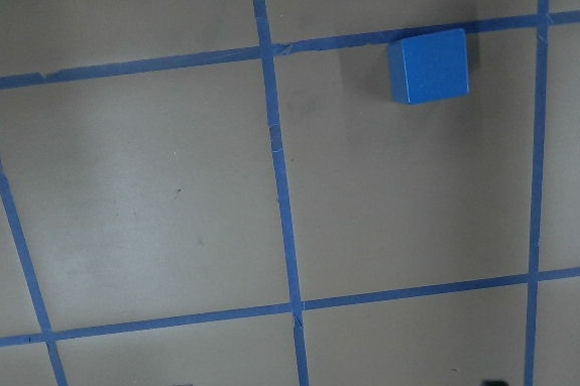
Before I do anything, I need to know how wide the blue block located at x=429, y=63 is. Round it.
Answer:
Somewhere near 6 cm.
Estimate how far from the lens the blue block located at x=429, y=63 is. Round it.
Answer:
36 cm or so.
